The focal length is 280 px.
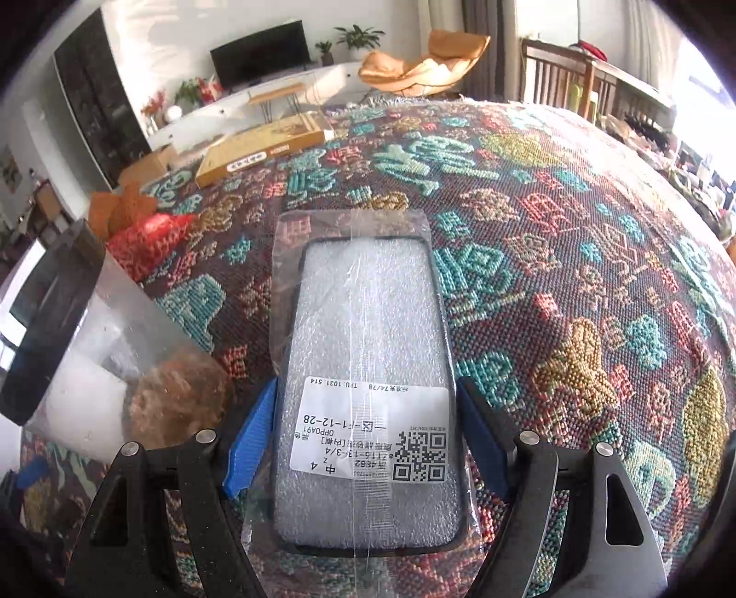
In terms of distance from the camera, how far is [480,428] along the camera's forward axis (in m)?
0.081

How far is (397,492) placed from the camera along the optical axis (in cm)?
8.1

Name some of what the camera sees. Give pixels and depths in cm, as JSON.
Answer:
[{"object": "flat yellow box", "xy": [262, 147], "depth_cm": 32.4}, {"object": "phone case packet", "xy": [364, 350], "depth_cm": 12.0}, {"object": "woven tablecloth", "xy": [575, 258], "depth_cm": 17.2}]

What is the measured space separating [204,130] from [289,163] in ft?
8.824

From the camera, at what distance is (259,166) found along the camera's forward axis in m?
0.324

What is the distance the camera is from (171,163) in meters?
1.954

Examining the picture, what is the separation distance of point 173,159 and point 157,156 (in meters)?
0.209

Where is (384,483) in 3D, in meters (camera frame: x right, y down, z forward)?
(0.007, 0.061, 0.084)

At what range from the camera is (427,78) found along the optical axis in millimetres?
1221

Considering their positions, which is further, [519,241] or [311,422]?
[519,241]

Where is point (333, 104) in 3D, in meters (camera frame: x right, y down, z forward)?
(-0.282, -1.820, 2.104)

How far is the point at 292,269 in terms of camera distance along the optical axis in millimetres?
159

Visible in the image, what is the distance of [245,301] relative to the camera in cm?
19.0

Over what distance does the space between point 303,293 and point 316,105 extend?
105.52 inches

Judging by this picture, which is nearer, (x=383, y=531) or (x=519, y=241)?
(x=383, y=531)

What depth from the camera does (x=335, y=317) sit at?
0.431 ft

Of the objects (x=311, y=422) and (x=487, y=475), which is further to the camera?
(x=311, y=422)

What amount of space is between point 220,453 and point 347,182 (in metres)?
0.257
